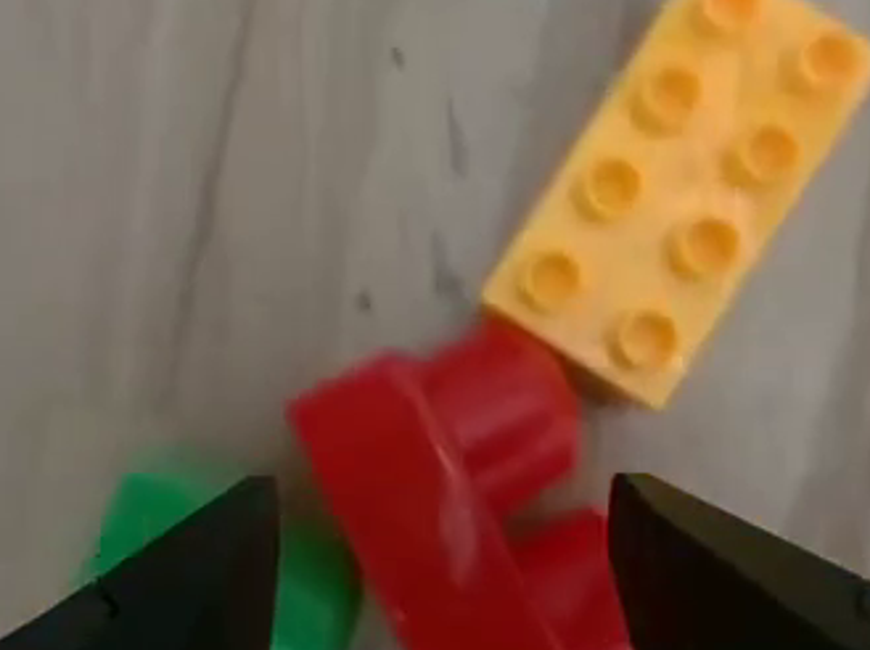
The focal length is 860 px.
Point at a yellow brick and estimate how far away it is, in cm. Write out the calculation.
Location: (744, 80)
Edge pixels: (593, 120), (772, 233)
Size in the image = sqrt((772 - 593)^2 + (233 - 120)^2) = 212 px
Real size ≈ 3.1 cm
Distance from the camera = focal length * real size / size in the image = 860 * 3.1 / 212 = 12.6 cm
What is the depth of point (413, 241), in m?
0.146
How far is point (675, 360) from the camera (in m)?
0.123
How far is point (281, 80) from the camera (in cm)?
14.8
